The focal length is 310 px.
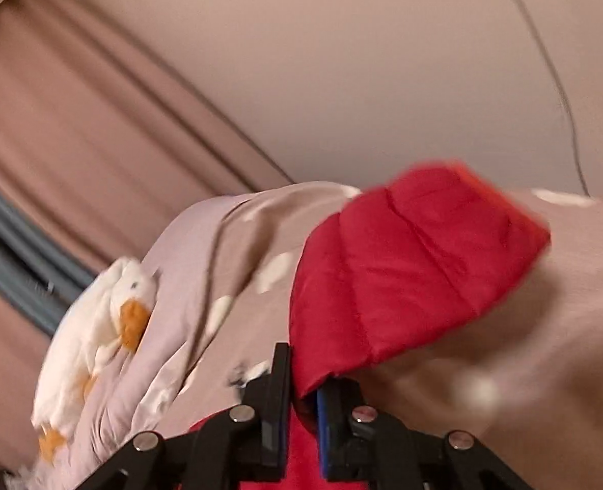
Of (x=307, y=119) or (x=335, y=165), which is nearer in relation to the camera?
(x=307, y=119)

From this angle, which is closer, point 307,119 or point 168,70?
point 307,119

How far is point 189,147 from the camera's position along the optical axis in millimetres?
1338

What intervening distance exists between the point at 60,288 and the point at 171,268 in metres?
0.787

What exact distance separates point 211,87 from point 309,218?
0.991m

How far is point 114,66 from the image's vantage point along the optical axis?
112.8 cm

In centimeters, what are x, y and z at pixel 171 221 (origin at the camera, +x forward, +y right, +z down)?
(132.9, -58.2, -11.3)

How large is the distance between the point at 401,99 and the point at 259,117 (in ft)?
2.149

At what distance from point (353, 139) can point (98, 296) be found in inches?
35.21

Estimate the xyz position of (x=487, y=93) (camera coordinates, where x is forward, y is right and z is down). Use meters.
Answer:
(0.484, 0.361, -0.308)

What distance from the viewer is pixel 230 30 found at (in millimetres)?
779

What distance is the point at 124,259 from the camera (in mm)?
909

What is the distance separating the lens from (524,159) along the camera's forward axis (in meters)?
0.538

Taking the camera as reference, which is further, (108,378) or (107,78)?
(107,78)

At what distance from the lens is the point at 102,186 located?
1.175 metres

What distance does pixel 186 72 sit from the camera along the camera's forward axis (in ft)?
3.788

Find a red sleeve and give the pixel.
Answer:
(409, 267)

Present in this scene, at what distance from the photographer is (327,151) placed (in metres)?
1.083
